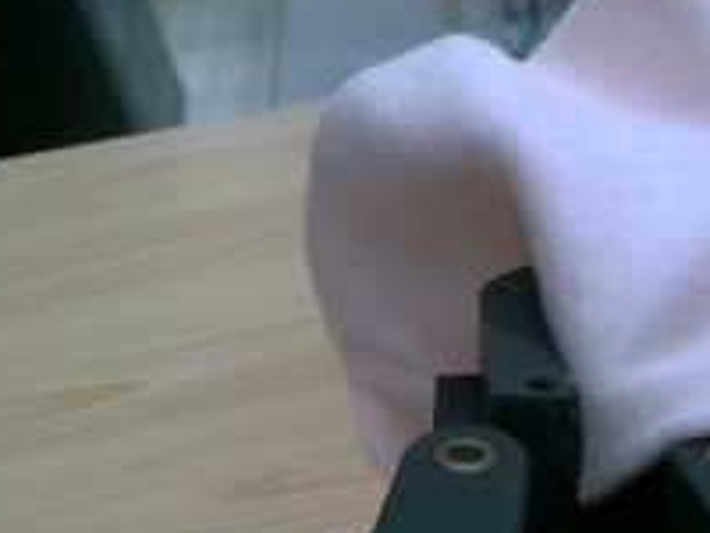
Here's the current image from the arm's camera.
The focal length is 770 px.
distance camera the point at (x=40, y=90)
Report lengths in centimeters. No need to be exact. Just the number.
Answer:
125
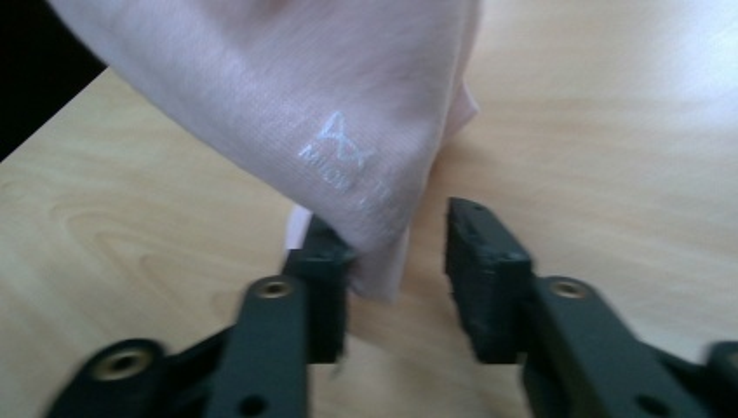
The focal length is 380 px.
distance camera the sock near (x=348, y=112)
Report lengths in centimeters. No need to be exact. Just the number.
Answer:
7
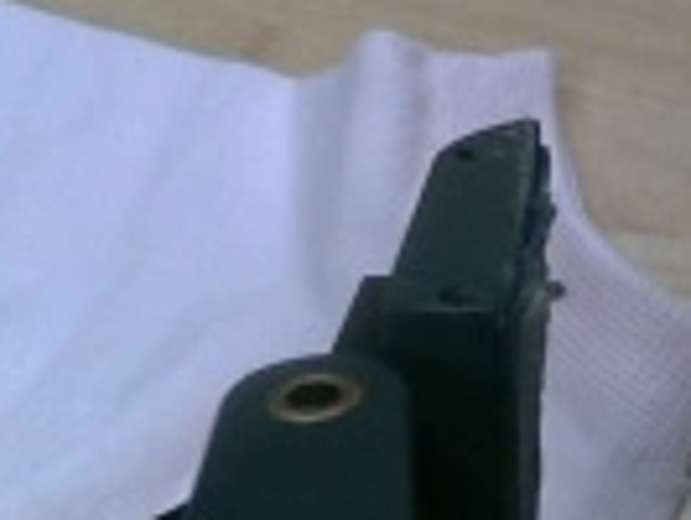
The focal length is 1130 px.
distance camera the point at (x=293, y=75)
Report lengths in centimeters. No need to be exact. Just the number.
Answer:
18
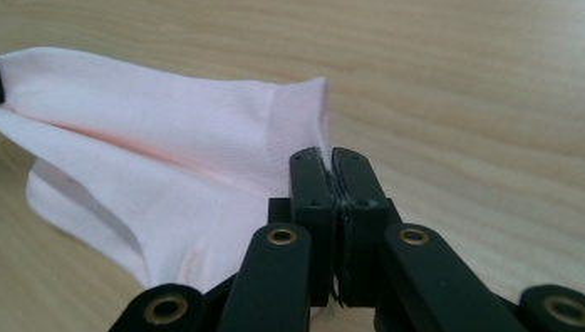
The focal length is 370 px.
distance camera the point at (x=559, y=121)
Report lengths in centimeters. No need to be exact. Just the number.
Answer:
15
